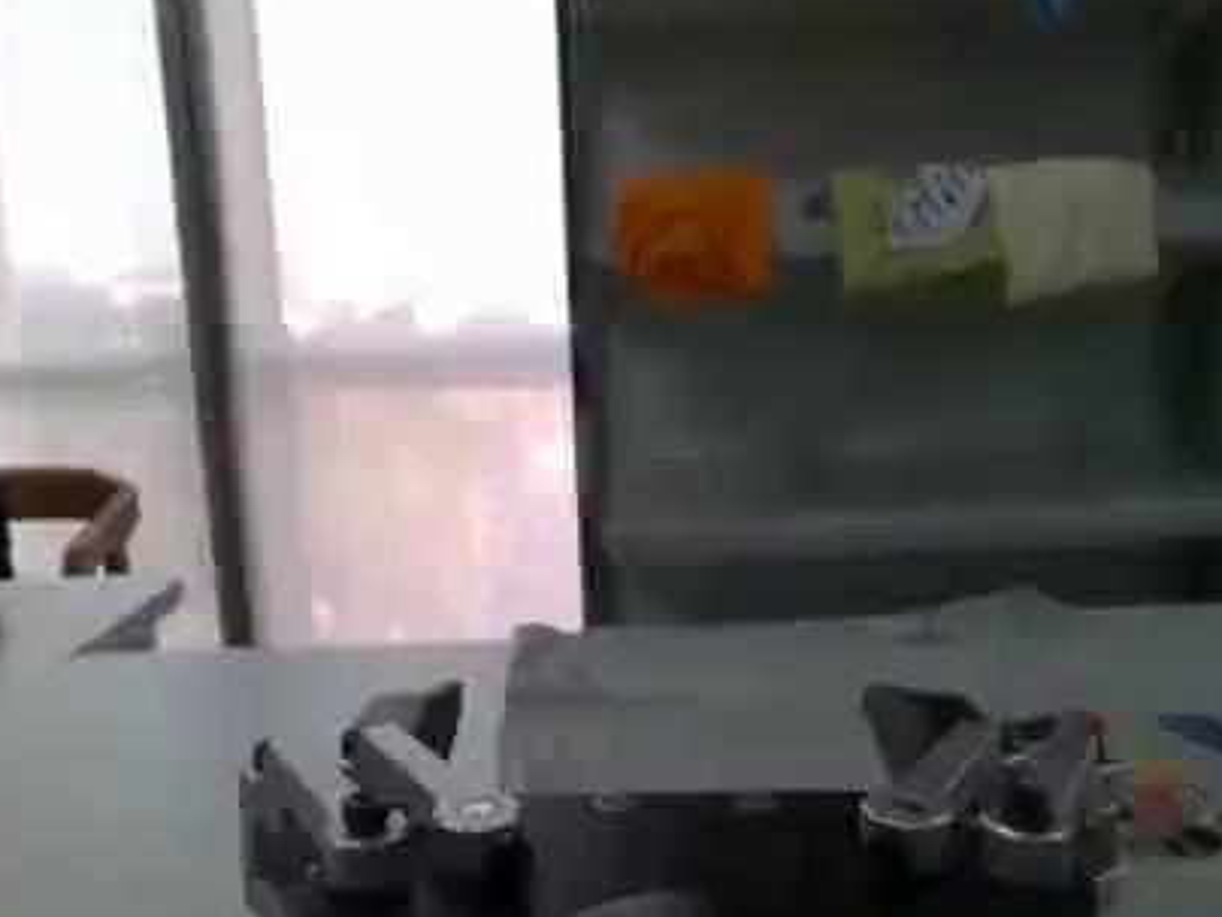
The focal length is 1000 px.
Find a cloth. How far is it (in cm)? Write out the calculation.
Position in the image: (694, 219)
Opposite edges: (619, 242), (770, 232)
Size in pixels = √((770 - 619)² + (242 - 232)²) = 151 px
Physical size ≈ 17.8 cm
Depth = focal length · physical size / size in pixels = 1000 · 17.8 / 151 = 117.9 cm
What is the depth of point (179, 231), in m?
1.797
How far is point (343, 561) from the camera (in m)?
1.881
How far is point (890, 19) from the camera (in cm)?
145.5
